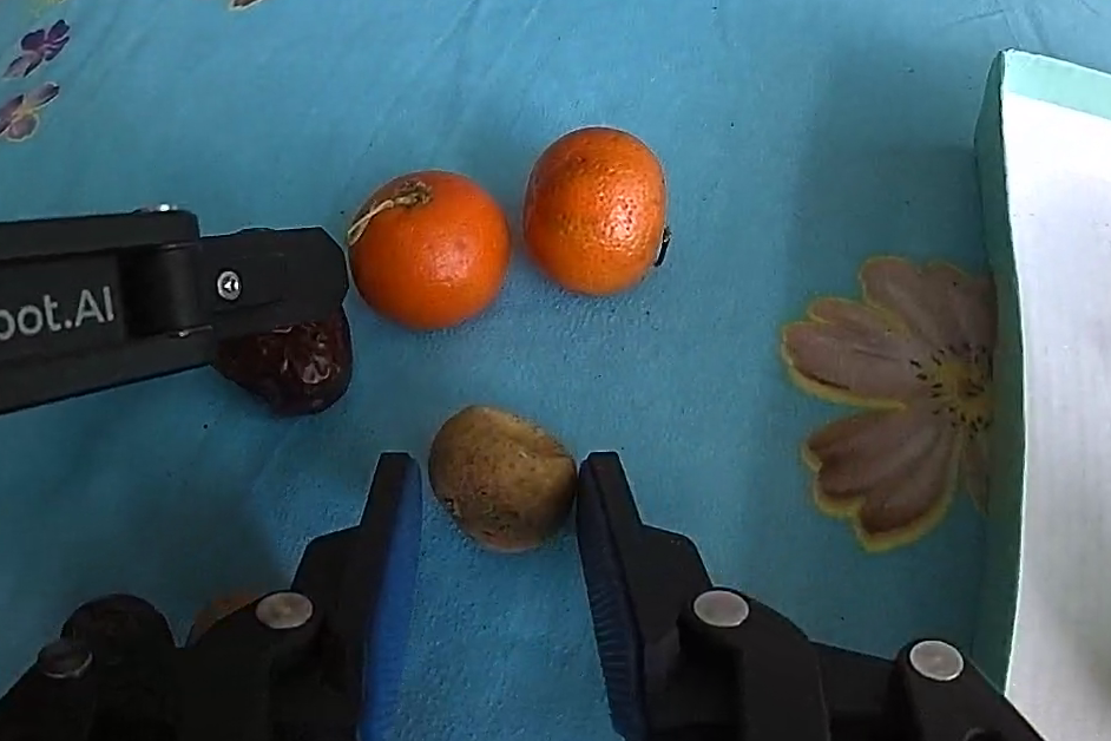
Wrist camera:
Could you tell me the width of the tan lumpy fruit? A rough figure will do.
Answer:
0.03 meters
